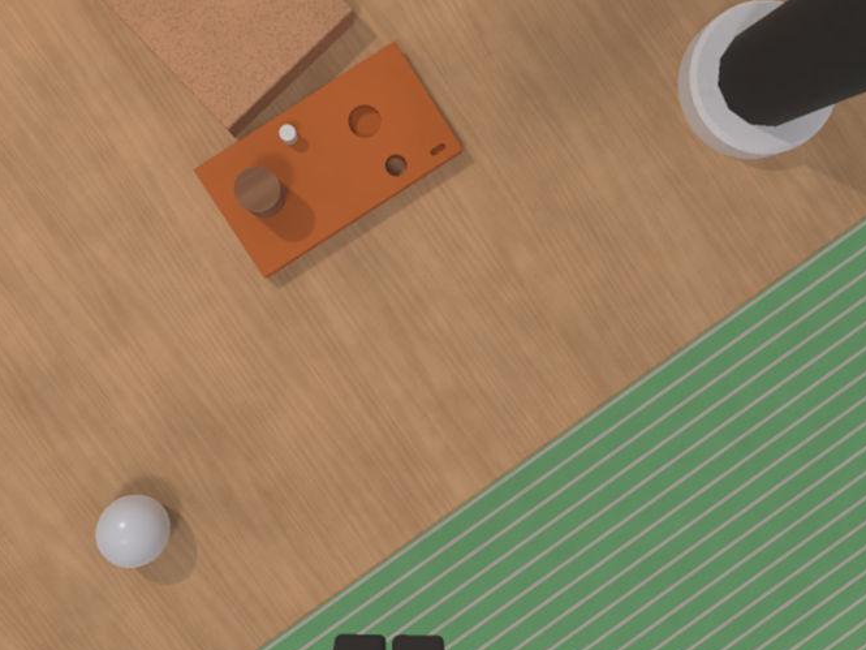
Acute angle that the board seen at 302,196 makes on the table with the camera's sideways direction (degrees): 33 degrees
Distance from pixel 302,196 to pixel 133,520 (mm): 204 mm
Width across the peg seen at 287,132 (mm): 9 mm
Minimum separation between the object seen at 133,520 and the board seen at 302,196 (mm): 142 mm
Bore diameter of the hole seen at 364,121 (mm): 19 mm
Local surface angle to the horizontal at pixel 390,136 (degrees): 0 degrees
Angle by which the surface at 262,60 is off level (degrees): 0 degrees
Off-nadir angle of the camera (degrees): 5 degrees
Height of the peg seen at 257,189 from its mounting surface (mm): 30 mm
